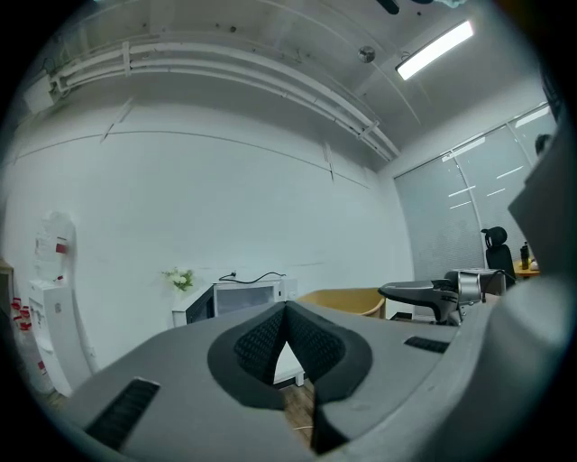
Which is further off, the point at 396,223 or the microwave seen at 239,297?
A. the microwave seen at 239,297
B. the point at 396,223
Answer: B. the point at 396,223
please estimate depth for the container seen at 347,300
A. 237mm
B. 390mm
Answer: A. 237mm
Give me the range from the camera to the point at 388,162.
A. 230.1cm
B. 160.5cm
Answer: A. 230.1cm
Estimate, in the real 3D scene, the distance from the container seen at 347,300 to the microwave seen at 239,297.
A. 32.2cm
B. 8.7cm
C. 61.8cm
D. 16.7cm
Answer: C. 61.8cm
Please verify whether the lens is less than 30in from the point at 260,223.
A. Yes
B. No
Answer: B. No
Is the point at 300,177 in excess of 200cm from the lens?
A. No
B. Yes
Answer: A. No
